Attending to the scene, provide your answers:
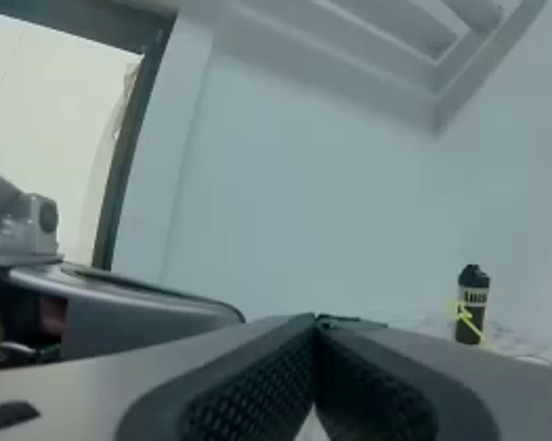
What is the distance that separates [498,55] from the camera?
83.0 centimetres

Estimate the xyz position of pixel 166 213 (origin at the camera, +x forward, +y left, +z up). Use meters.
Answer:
(0.677, 0.235, 0.012)

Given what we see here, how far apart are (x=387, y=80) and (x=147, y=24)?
83.0cm

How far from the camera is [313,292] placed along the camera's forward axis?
2.958ft

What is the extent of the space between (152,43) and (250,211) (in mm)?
553

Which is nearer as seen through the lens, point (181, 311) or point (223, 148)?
point (181, 311)

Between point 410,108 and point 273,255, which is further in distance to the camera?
point 410,108

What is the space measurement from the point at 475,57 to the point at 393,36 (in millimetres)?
332

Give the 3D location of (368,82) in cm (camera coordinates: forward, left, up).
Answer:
(99.4, -31.8, 47.3)

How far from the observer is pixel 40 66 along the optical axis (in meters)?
0.701

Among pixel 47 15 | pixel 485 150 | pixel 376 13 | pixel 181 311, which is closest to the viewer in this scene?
pixel 181 311

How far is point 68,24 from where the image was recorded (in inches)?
27.45

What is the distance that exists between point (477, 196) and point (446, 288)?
0.337 m

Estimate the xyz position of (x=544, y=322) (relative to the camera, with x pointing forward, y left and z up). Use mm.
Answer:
(695, -717, -315)

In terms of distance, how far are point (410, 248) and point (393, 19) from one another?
891 mm

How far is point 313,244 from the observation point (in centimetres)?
90.3

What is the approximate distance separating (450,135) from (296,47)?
647mm

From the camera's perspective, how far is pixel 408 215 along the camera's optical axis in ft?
3.439

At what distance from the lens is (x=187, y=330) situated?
0.437ft

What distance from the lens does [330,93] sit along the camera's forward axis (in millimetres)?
931

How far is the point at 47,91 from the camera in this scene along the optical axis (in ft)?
2.350

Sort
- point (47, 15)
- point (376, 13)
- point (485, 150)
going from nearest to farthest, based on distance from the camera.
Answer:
point (47, 15), point (485, 150), point (376, 13)

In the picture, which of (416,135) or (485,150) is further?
(416,135)
